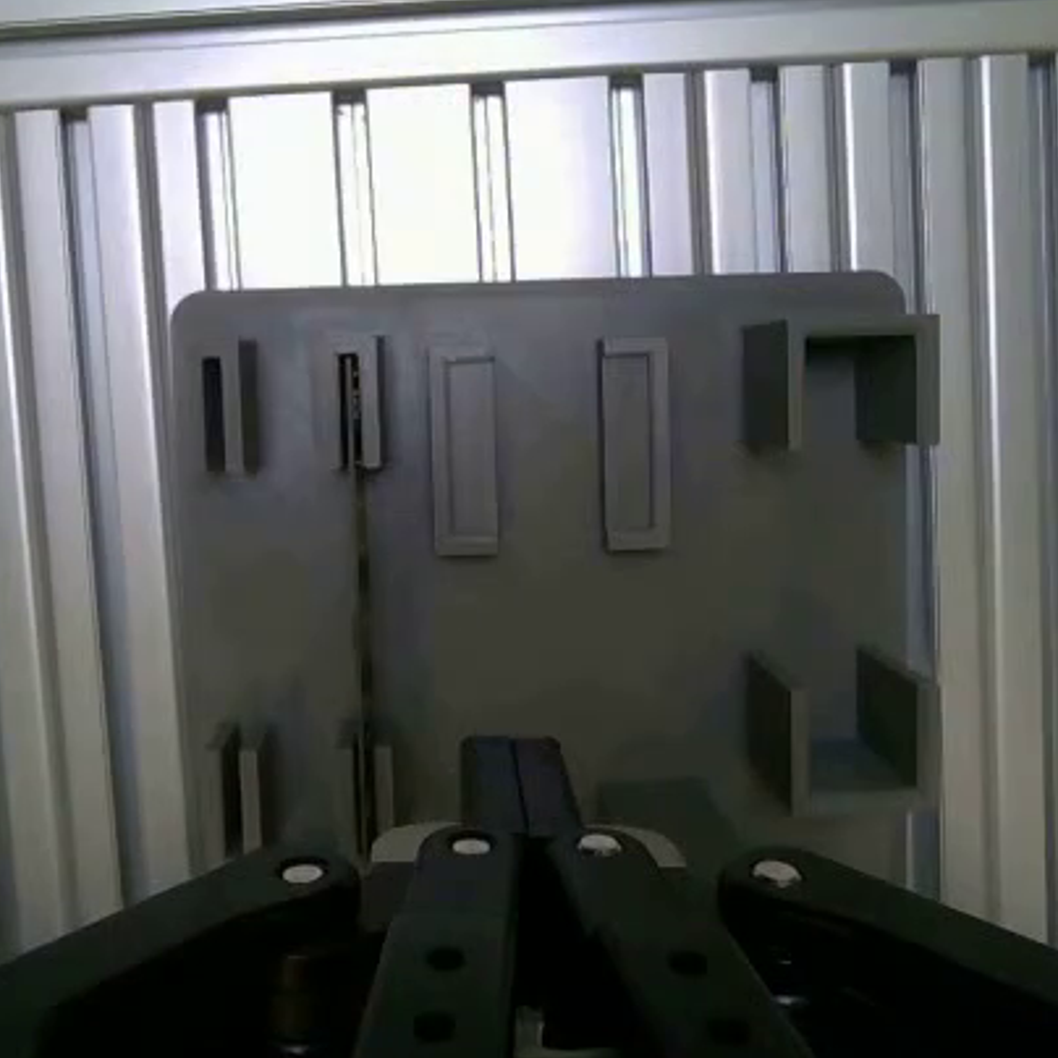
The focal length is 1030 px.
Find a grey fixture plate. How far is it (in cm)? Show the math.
Pixel: (640, 485)
Edge pixels: (180, 576), (908, 571)
Span in pixels = √((908 - 180)² + (576 - 571)²) = 728 px
Real span ≈ 20.8 cm
Distance = focal length · real span / span in pixels = 1030 · 20.8 / 728 = 29.4 cm
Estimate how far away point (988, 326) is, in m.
0.299
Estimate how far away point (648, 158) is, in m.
0.295
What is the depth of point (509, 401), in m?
0.290
